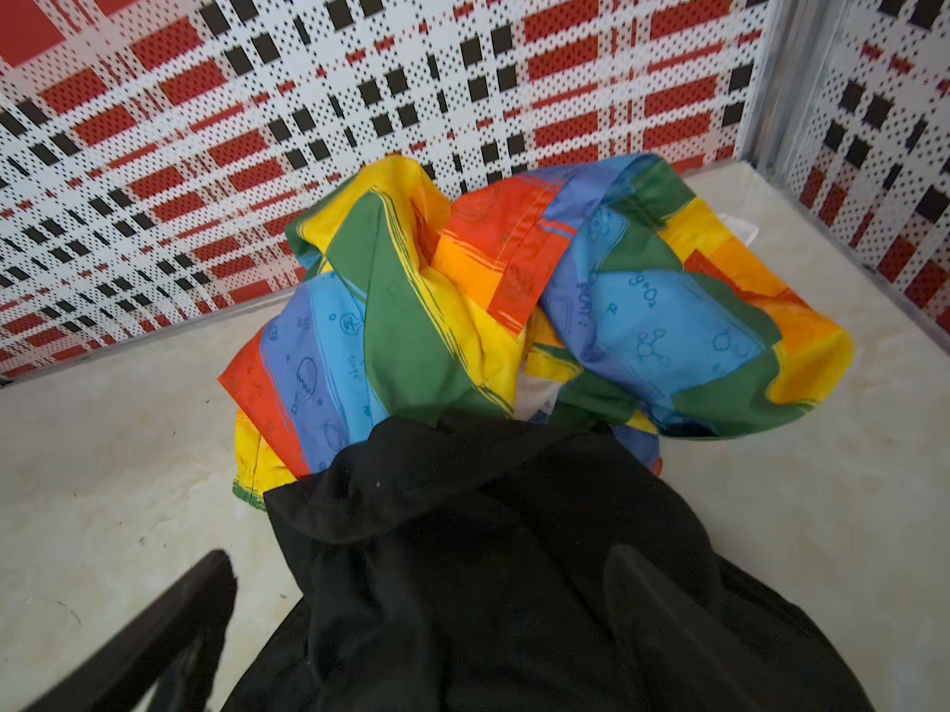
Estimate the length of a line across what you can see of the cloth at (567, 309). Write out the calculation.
Physical size ≈ 38.8 cm
Edge pixels: (253, 338), (789, 290)
Apparent size = √((789 - 253)² + (338 - 290)²) = 538 px
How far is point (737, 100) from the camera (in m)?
0.420
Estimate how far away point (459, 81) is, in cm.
41.5
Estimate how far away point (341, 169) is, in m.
0.485
